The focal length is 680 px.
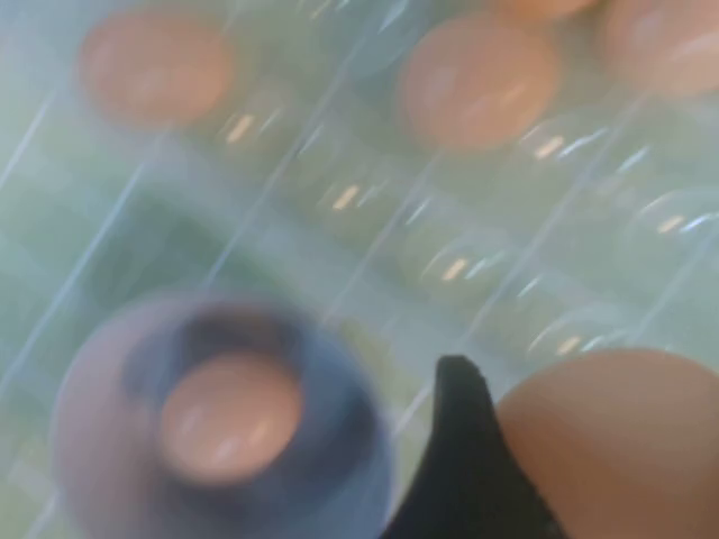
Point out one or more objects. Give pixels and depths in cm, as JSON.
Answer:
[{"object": "egg box", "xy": [449, 270], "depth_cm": 25.9}]

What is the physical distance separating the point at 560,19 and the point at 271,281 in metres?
0.143

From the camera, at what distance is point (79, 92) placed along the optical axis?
28.0 centimetres

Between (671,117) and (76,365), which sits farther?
(76,365)

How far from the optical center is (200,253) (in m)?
0.275

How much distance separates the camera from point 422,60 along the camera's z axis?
0.748ft

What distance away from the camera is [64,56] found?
0.280 m

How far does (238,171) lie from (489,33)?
0.108 m

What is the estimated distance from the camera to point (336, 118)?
0.861 ft

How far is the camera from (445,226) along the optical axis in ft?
0.847

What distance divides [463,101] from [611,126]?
2.41 inches

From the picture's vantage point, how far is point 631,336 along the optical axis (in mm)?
249

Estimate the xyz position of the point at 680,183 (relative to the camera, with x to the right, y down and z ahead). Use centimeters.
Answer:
(11.7, -3.3, 24.3)

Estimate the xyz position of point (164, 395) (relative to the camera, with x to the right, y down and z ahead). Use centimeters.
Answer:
(-7.4, 4.7, 27.1)

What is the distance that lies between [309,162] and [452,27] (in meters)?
0.073

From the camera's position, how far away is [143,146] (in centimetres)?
27.7

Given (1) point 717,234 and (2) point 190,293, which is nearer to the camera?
(1) point 717,234
